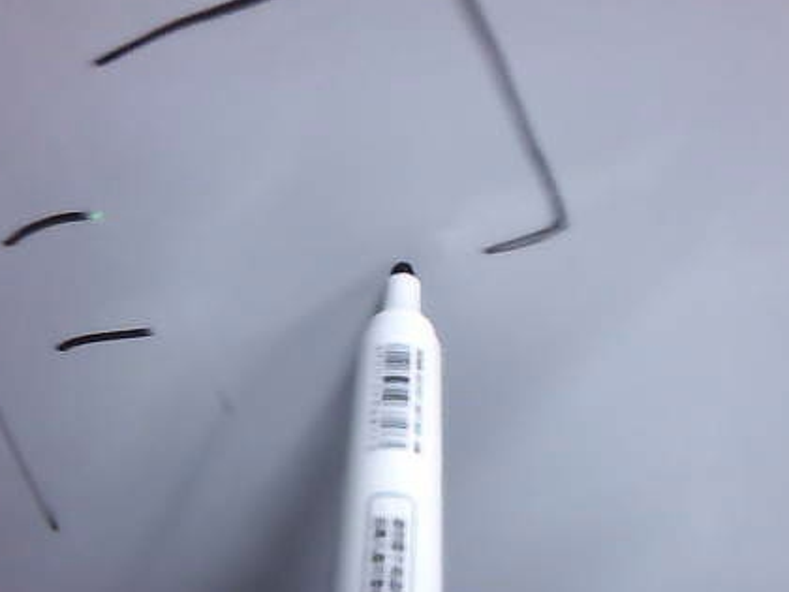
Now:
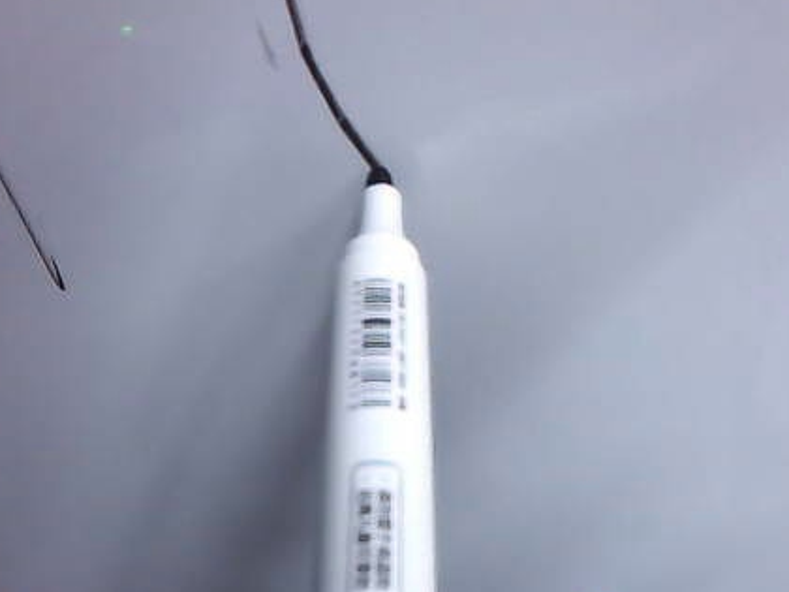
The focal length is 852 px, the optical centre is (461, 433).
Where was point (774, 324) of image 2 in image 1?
[585, 591]
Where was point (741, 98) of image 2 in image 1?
[544, 460]
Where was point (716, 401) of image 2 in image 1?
out of view
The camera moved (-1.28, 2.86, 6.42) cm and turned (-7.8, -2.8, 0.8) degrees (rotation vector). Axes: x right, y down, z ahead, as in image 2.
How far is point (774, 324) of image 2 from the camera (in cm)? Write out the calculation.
In image 1: (585, 591)
Lens distortion: small
Without the rotation = (585, 591) rotated by (7.8, 2.8, -0.8) degrees = (627, 472)
Disparity in y = 472 − 324 = 148 px
Pixels from centre = 472 − 433 = 39 px
Depth = (focal length × move down − pixels from centre × move ahead) ÷ disparity = (852 × 2.86 − 39 × 6.42) ÷ 148 = (2436.72 − 250.38) ÷ 148 = 2186.34 ÷ 148 = 14.8 cm
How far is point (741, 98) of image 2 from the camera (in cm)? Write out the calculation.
In image 1: (544, 460)
Lens distortion: small
Without the rotation = (544, 460) rotated by (7.8, 2.8, -0.8) degrees = (586, 342)
Disparity in y = 342 − 98 = 244 px
Pixels from centre = 342 − 433 = -91 px
Depth = (focal length × move down − pixels from centre × move ahead) ÷ disparity = (852 × 2.86 − (-91) × 6.42) ÷ 244 = (2436.72 − (-584.22)) ÷ 244 = 3020.94 ÷ 244 = 12.4 cm
